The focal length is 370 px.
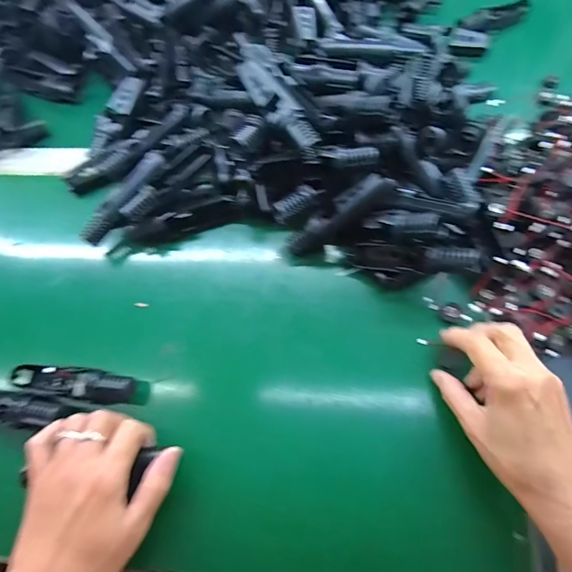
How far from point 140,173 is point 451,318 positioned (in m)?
0.35

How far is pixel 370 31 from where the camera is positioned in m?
0.47

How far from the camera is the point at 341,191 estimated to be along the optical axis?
367 mm

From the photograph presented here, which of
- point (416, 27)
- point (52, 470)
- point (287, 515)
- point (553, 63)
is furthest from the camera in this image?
point (553, 63)

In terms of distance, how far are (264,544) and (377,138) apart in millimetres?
406

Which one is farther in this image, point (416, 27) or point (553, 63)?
point (553, 63)

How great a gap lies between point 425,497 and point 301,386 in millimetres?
152

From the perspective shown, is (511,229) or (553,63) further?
(553,63)

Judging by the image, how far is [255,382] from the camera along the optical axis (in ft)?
1.26

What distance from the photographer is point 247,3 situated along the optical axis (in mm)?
540

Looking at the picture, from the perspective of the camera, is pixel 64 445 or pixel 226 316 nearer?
pixel 64 445

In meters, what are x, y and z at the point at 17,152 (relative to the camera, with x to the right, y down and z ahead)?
(-0.359, -0.179, 0.490)

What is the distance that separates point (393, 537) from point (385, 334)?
0.19 metres

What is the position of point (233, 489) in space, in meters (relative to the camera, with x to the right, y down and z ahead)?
(-0.051, 0.198, 0.355)

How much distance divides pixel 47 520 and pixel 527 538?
36.5cm

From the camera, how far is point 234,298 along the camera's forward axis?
39.6 centimetres

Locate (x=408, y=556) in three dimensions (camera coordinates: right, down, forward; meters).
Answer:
(0.108, 0.239, 0.324)

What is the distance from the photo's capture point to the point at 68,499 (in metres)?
0.26

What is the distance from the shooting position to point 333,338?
396 millimetres

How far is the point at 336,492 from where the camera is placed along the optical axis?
0.36 m

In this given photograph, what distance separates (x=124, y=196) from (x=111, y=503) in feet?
0.93

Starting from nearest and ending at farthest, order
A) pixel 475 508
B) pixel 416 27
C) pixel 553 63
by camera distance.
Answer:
pixel 475 508, pixel 416 27, pixel 553 63

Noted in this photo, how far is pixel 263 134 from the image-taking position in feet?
1.19
